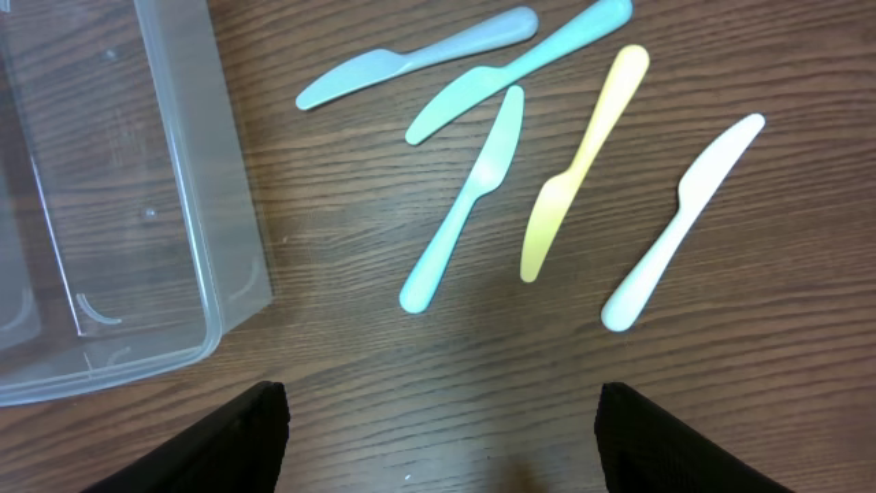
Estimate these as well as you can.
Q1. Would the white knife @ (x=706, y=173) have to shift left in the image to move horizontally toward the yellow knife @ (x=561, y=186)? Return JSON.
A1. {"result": "yes"}

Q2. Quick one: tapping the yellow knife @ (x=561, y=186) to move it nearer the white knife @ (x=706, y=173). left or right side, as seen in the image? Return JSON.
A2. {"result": "left"}

